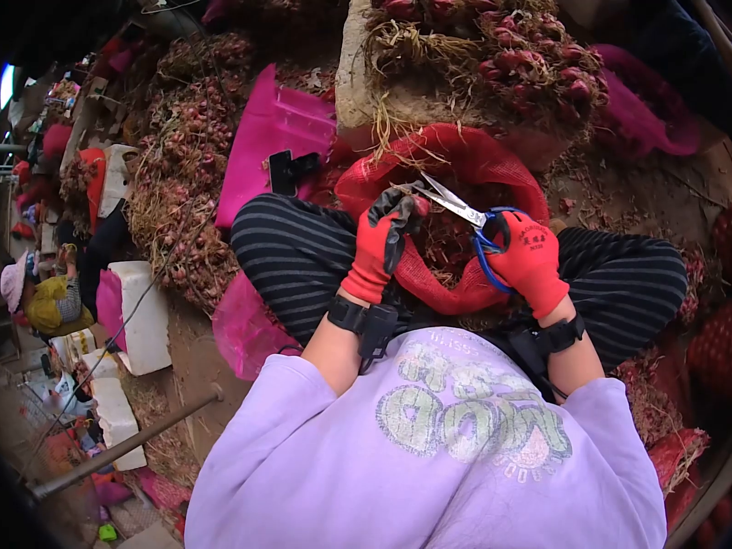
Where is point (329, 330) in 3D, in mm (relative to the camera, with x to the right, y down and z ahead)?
(-49, 74, 363)

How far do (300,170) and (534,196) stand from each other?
64.7cm

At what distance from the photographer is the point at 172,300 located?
1.12m

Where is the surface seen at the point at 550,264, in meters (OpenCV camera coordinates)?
(0.227, -0.012, 0.293)

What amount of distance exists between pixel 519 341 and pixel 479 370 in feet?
0.25

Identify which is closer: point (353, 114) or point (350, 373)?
point (350, 373)

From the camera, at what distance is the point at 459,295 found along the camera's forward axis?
0.48m

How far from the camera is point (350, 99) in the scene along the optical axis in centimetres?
45.0

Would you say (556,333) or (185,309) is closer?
(556,333)

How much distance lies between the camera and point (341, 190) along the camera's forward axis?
0.45 m

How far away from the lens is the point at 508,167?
0.38m

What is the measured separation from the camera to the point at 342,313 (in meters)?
0.36

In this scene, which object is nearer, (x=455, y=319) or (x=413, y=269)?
(x=413, y=269)

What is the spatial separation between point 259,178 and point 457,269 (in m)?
0.68

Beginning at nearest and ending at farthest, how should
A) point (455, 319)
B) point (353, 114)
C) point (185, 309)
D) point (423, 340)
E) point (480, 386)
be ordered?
point (480, 386), point (423, 340), point (353, 114), point (455, 319), point (185, 309)

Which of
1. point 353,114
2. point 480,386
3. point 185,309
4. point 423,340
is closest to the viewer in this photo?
point 480,386

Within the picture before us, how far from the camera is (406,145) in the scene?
40.3 cm

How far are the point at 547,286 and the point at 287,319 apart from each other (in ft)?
1.16

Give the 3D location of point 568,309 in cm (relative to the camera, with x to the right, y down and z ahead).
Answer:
(24.8, 4.5, 27.9)

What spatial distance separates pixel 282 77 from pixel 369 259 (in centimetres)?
92.2

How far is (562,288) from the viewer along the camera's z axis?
28.4cm

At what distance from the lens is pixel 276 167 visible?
0.80 m

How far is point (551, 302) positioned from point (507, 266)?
72mm
